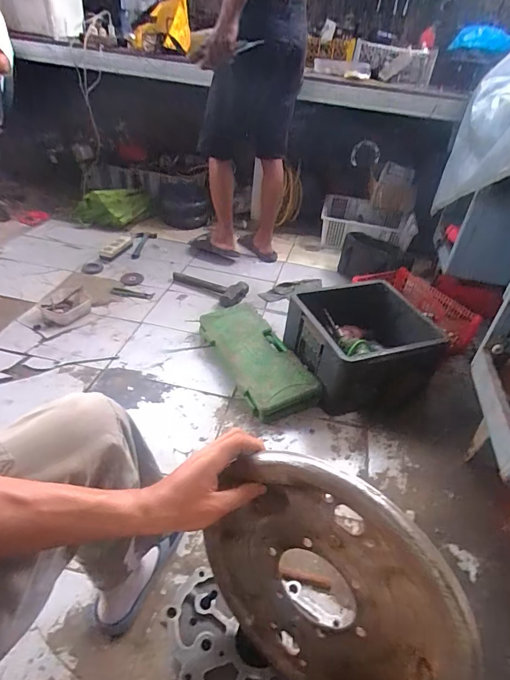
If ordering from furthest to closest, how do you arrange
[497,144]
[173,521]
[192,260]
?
1. [192,260]
2. [497,144]
3. [173,521]

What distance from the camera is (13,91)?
196.1 centimetres

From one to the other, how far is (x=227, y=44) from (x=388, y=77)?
1151 mm

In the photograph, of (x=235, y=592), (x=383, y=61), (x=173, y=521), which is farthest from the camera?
(x=383, y=61)

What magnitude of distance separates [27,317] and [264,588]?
1.28 m

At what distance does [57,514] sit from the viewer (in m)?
0.36

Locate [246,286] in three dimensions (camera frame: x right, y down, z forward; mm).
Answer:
(-35, -217, 1692)

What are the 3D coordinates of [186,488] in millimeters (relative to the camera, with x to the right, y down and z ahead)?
(-67, 147, 395)

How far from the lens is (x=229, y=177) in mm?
1848

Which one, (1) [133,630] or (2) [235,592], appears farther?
(1) [133,630]

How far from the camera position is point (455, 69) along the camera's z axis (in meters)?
2.20

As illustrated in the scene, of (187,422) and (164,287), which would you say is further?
(164,287)

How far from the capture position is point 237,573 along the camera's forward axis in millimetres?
486

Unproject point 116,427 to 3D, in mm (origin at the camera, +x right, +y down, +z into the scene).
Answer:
(-164, 104, 479)

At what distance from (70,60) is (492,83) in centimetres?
171.7

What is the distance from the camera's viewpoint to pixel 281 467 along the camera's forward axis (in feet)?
1.27

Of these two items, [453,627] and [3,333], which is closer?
[453,627]

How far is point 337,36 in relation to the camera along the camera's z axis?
199.5cm

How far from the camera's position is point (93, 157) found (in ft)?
7.38

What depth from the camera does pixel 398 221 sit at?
2.25m

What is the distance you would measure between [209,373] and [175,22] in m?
1.54

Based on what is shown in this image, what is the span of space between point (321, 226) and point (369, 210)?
0.32 meters

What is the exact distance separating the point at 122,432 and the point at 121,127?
2496 mm
